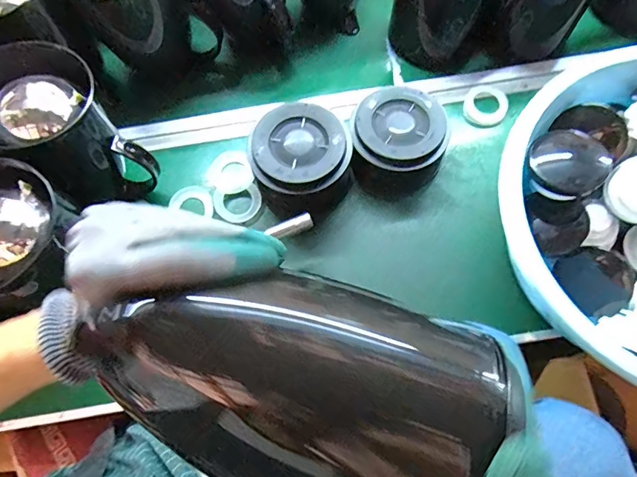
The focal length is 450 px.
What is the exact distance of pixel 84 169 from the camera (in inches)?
21.04

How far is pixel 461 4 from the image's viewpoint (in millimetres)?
570

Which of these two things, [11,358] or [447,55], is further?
[447,55]

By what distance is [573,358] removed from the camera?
0.517 meters

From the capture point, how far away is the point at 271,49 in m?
0.660

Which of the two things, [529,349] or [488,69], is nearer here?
[529,349]

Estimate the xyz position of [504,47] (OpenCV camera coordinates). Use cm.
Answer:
(25.8, -26.6, 61.9)

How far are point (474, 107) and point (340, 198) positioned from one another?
230mm

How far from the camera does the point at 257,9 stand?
0.616m

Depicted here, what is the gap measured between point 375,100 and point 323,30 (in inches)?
7.31

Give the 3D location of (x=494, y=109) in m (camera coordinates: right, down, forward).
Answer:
(0.245, -0.180, 0.619)

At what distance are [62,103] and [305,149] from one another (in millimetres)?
261

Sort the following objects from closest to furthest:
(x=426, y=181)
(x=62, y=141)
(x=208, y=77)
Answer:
1. (x=62, y=141)
2. (x=426, y=181)
3. (x=208, y=77)

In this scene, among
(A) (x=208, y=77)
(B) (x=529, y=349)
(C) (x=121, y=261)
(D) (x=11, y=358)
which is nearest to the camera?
(C) (x=121, y=261)

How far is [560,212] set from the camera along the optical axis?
513 millimetres

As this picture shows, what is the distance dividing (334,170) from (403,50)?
25.8 cm

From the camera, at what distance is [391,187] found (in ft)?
1.929

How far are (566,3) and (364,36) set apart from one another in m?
0.267

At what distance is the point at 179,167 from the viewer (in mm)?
626

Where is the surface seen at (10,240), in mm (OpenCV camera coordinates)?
(-292, 2, 422)

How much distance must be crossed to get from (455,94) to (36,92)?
0.509 m

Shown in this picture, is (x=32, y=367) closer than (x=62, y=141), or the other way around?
(x=32, y=367)

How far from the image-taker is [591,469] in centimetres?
34.9
